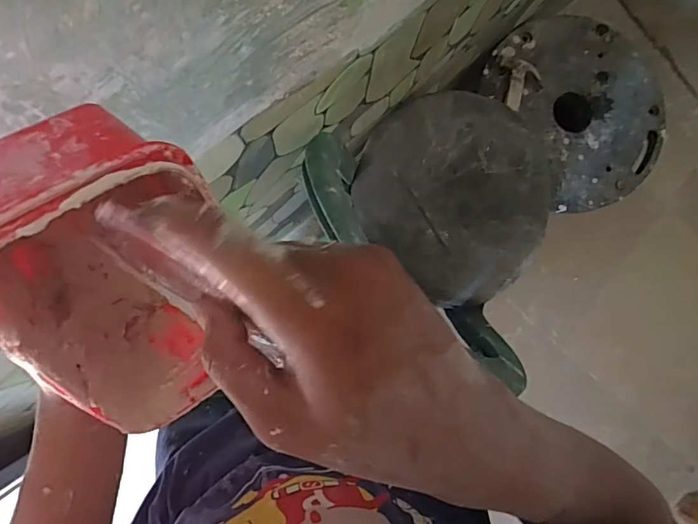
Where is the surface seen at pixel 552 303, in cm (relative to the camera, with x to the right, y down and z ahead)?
(63.8, 12.9, 149.6)

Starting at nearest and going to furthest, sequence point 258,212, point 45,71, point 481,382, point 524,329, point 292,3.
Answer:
point 481,382 < point 45,71 < point 292,3 < point 258,212 < point 524,329

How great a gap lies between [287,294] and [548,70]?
1.196 m

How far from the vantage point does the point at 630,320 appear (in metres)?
1.516

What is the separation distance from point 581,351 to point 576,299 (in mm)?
207

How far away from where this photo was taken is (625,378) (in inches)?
63.50

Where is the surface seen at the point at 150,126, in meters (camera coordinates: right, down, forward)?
(-0.147, -0.101, 0.353)

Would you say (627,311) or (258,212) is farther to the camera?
(627,311)

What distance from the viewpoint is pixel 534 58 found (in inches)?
44.81

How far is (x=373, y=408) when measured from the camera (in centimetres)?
16.5

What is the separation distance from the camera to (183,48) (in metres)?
0.302

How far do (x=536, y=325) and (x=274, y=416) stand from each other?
148.8 cm

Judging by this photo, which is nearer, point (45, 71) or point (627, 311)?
point (45, 71)

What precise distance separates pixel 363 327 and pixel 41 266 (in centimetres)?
20.8

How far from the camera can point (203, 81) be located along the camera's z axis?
0.357 meters

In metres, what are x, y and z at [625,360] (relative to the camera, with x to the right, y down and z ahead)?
(0.926, 0.329, 1.597)

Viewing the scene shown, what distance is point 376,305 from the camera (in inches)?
6.56

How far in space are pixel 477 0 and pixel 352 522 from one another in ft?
2.328

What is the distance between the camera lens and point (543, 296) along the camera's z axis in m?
1.515

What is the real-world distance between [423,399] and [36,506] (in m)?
0.272

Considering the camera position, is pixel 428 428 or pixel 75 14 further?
pixel 75 14

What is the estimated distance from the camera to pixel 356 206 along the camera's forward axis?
3.007 ft

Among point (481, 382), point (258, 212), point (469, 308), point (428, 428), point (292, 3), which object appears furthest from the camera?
point (469, 308)
